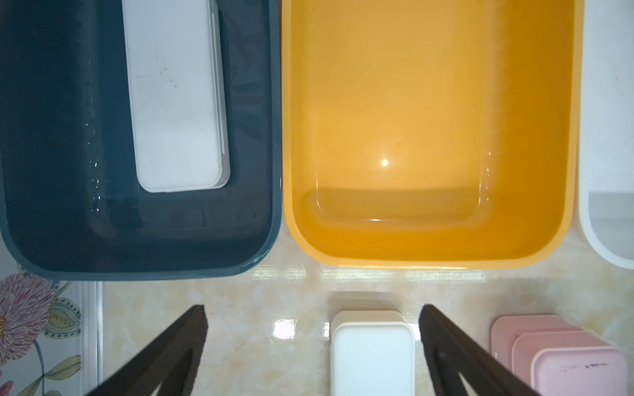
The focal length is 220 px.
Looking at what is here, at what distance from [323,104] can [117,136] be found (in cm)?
24.0

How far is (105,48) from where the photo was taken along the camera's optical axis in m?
0.252

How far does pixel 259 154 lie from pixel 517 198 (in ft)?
0.915

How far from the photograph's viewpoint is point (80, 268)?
0.655 ft

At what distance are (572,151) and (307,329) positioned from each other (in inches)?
12.00

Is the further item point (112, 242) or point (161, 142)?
point (112, 242)

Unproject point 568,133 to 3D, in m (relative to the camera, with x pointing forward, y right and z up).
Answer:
(0.188, 0.216, 0.047)

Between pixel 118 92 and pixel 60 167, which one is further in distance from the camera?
pixel 118 92

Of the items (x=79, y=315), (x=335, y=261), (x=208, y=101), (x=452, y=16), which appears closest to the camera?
(x=335, y=261)

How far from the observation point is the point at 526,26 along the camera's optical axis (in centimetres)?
22.0

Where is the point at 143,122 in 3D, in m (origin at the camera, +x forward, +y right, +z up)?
(0.217, -0.168, 0.065)

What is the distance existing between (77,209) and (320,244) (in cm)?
26.8

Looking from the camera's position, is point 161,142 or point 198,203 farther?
point 198,203

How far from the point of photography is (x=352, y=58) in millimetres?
250

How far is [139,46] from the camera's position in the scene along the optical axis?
0.214 metres

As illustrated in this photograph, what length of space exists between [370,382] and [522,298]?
20.2cm

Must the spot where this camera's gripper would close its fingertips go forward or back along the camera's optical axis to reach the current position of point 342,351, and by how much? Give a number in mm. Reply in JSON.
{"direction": "forward", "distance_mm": 141}

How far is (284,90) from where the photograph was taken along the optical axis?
18.7cm

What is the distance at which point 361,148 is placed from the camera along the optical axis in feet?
0.839

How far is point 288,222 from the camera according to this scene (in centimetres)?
19.1

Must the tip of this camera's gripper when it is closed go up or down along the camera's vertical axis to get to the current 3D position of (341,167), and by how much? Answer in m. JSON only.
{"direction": "up", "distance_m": 0.078}

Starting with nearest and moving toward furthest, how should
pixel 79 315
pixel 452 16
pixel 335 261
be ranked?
pixel 335 261 → pixel 452 16 → pixel 79 315

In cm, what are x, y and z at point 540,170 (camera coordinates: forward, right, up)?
(20.8, 21.2, 2.0)

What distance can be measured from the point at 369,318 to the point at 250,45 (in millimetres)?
318

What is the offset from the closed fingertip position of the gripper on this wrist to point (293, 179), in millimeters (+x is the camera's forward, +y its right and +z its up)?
(100, -18, 62)

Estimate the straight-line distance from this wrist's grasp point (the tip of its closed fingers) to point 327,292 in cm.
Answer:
18.2

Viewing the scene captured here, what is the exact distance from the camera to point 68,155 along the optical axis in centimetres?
23.5
